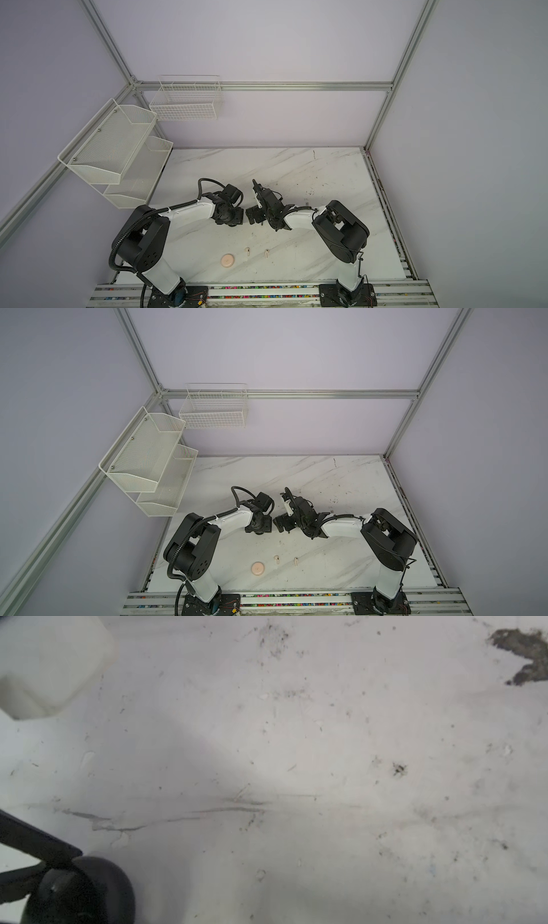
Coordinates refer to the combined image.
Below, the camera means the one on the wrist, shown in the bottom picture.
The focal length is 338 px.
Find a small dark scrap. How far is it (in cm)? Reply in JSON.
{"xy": [526, 654], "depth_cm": 14.7}
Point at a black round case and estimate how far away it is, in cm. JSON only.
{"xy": [80, 894], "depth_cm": 14.4}
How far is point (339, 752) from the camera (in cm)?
15.4
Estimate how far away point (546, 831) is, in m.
0.12
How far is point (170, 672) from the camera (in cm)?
19.6
